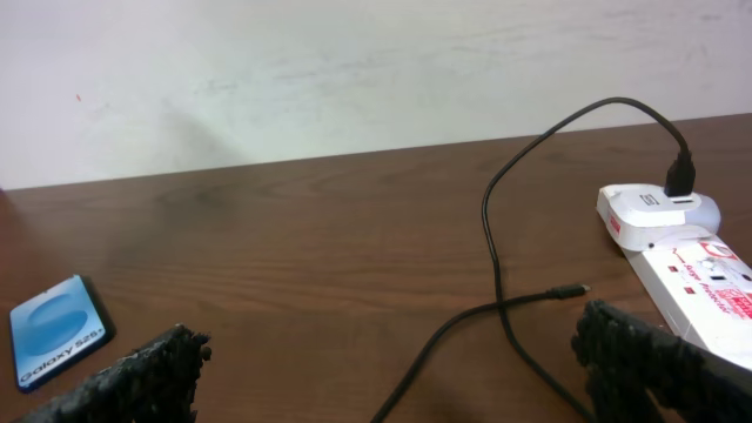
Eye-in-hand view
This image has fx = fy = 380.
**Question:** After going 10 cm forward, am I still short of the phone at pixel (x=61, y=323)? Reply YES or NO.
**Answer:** YES

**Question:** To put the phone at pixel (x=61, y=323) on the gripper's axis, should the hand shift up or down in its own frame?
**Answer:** down

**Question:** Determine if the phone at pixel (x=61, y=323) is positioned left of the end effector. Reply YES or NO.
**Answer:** YES

